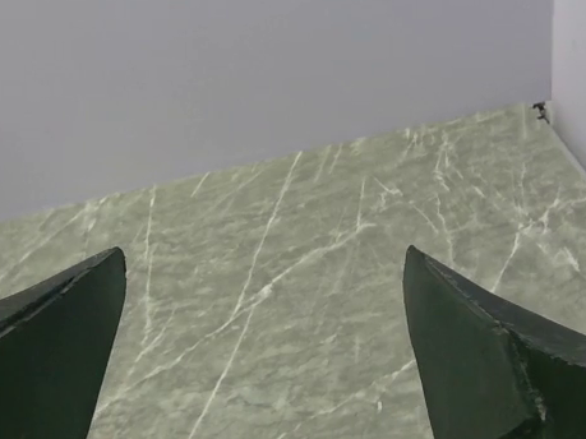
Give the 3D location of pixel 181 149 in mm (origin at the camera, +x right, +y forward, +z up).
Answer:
(-172, 766, 108)

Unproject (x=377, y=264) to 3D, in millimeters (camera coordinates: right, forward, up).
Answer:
(91, 549, -49)

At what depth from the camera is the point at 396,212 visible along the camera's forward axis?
60.4 cm

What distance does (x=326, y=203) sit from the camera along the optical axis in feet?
2.139

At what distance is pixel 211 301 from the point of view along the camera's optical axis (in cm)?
57.3

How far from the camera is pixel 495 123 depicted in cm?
68.6

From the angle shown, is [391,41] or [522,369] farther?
[391,41]

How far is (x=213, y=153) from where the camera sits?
0.769m

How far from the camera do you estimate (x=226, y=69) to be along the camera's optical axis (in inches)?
26.84

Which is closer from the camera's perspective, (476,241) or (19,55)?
(476,241)

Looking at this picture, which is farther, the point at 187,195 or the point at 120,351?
the point at 187,195

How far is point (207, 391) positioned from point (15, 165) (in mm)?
539

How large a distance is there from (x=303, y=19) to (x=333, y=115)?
0.146 metres

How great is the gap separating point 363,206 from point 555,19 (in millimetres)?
340

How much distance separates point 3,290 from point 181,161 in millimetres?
314

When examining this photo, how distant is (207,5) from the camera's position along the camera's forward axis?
627 mm

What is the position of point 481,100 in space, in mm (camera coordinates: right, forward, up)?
(267, 708, 169)

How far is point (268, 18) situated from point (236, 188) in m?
0.240

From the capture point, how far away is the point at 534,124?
2.176 feet

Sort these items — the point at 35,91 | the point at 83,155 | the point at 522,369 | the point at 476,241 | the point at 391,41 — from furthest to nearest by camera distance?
the point at 83,155 → the point at 35,91 → the point at 391,41 → the point at 476,241 → the point at 522,369

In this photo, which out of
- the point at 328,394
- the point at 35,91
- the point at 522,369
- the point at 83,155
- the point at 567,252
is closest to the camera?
the point at 522,369

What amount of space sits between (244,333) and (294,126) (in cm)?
33.8

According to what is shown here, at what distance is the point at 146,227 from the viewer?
719 mm
